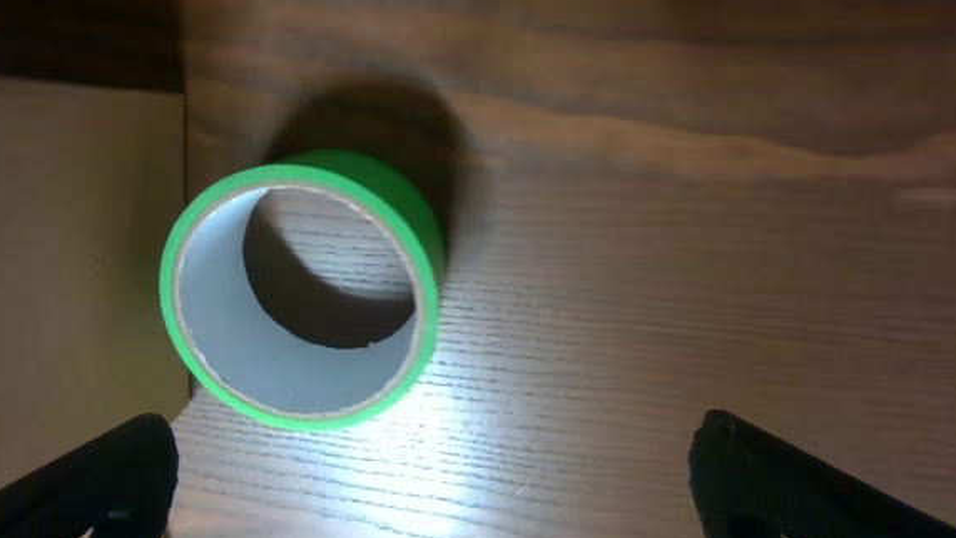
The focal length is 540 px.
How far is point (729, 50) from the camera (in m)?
0.18
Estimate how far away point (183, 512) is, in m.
0.26
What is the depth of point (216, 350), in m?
0.18
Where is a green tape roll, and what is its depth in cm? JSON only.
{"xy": [301, 385], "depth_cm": 19.8}
